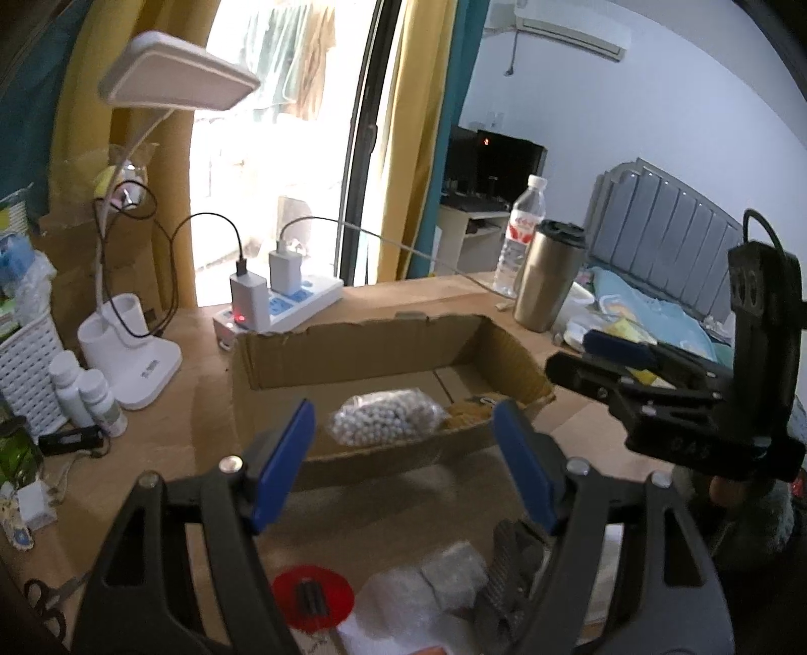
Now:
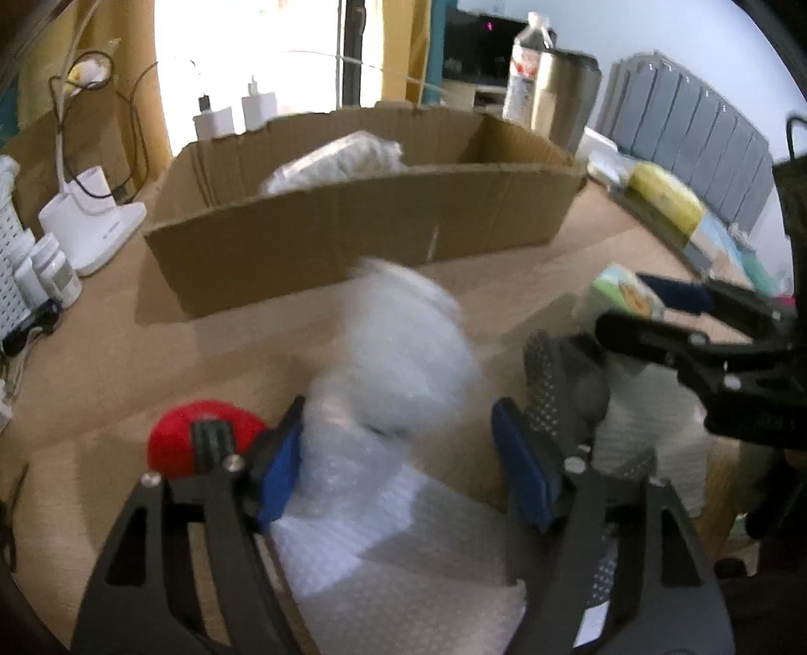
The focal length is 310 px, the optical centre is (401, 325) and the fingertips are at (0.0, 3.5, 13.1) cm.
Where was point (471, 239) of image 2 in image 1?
[465, 449]
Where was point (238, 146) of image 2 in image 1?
[282, 345]
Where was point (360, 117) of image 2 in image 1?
[385, 329]
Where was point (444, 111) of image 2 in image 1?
[451, 317]
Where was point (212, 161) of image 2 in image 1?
[257, 353]
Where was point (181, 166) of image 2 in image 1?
[237, 363]
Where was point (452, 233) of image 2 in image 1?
[451, 450]
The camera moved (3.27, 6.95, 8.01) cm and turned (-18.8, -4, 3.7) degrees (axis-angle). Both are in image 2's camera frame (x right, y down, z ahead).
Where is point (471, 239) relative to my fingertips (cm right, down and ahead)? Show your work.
Same point in image 1: (465, 449)
Lens distortion: too large to triangulate
Depth ≈ 17.9 cm
Right of the camera ≈ 4.3 cm
Down from the camera ≈ -5.3 cm
From the fingertips = (right, down, depth) - fingertips = (4.3, -5.3, 17.9) - (0.0, 3.5, 13.1) = (4.3, -8.8, 4.8) cm
If I closed now, would that point be between the fingertips? no
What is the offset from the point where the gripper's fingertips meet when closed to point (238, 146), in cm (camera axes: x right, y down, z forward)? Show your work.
Same point in image 1: (282, 345)
Lens distortion: too large to triangulate
Depth ≈ 17.6 cm
Right of the camera ≈ -11.9 cm
Down from the camera ≈ -13.2 cm
From the fingertips = (right, down, depth) - fingertips = (-11.9, -13.2, 17.6) - (0.0, 3.5, 13.1) = (-11.9, -16.7, 4.5) cm
If I closed now, would that point be between the fingertips? no
